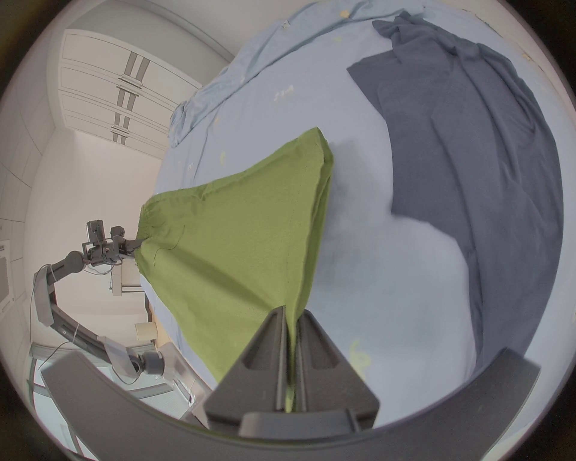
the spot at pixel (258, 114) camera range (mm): 296
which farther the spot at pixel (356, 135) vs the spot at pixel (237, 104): spot at pixel (237, 104)
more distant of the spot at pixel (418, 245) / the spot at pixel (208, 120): spot at pixel (208, 120)
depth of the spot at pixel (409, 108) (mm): 123
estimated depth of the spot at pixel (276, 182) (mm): 196
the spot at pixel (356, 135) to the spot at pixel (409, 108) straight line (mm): 77
